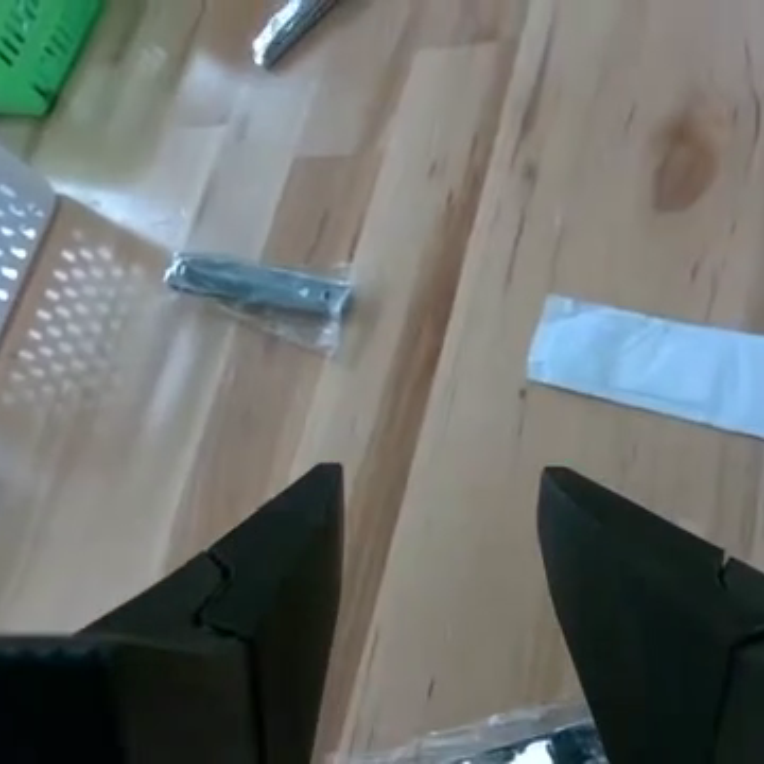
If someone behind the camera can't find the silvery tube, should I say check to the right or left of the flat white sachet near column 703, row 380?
left

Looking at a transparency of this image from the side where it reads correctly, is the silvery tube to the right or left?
left

